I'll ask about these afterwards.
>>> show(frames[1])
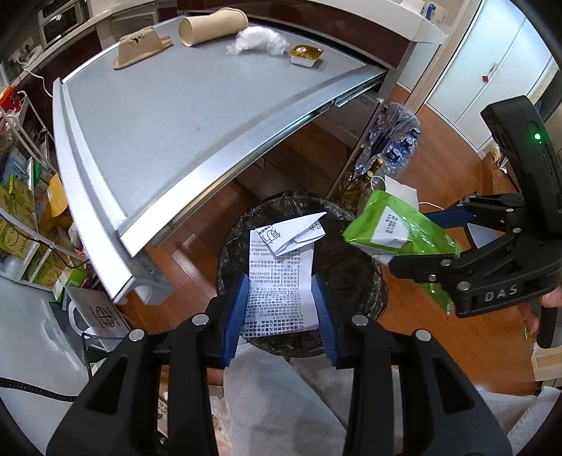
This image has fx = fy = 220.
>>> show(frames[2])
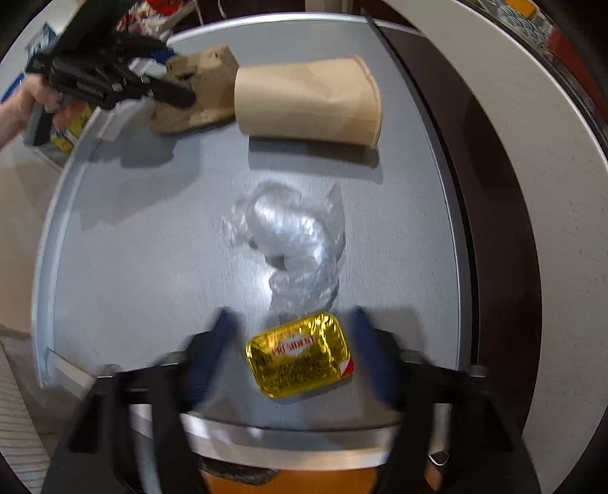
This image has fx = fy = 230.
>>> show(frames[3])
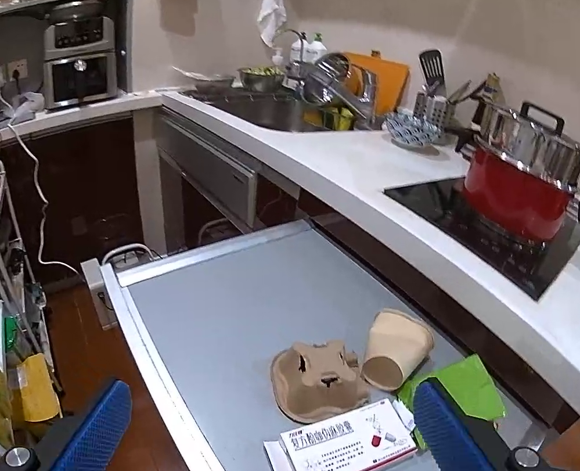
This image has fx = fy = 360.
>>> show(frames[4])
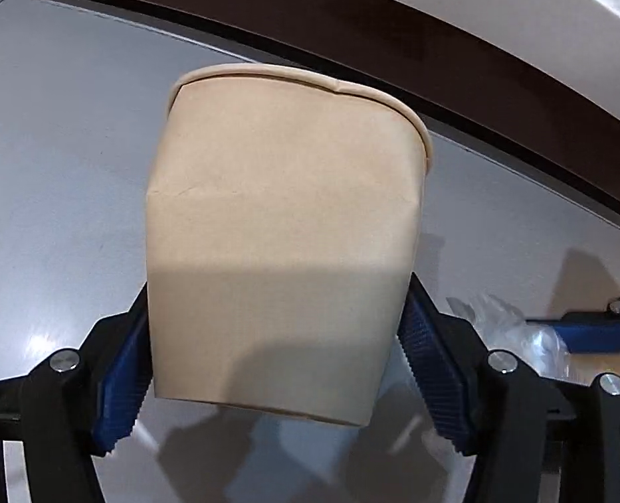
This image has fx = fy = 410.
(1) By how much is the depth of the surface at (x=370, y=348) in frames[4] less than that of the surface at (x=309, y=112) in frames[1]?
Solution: 65 mm
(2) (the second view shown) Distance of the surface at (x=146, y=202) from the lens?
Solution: about 133 mm
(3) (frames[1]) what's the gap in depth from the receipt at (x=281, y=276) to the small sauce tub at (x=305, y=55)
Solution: about 62 mm
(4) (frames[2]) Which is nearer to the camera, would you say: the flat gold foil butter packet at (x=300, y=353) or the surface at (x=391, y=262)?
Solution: the flat gold foil butter packet at (x=300, y=353)
